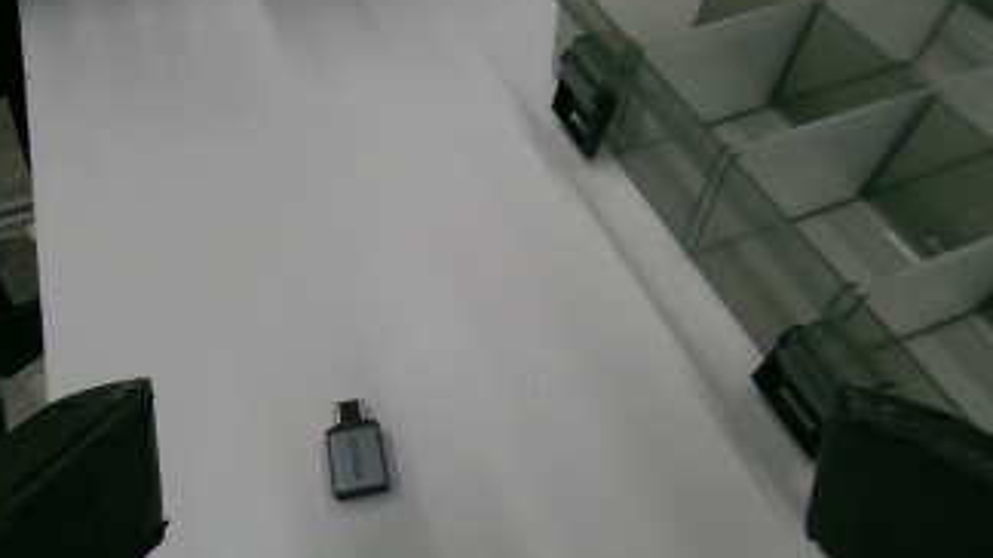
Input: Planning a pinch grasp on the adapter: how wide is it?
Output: 1.3 centimetres
